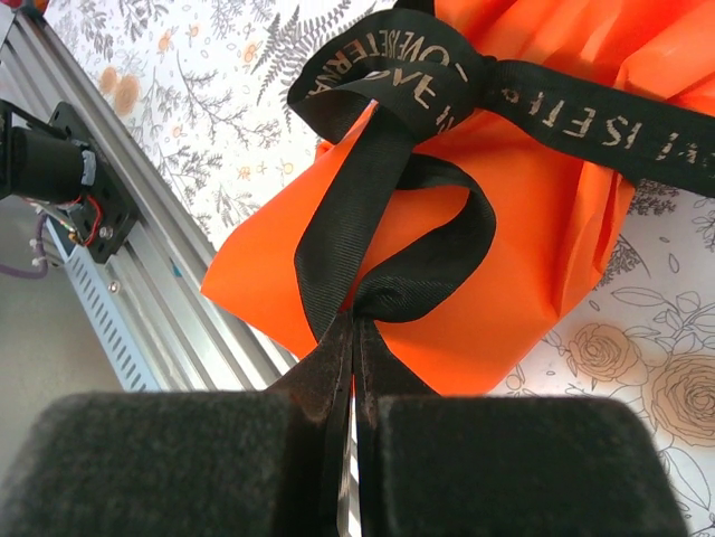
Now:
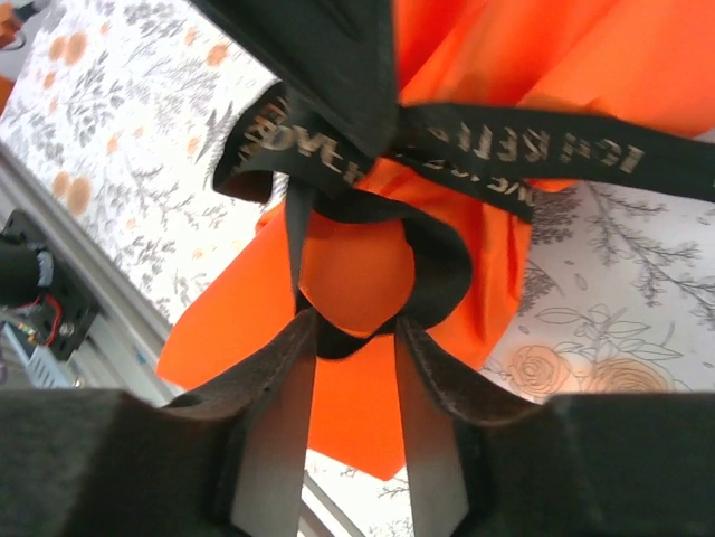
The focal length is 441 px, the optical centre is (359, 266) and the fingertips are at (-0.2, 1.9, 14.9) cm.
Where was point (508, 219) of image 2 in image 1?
[612, 179]
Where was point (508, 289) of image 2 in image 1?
[594, 258]
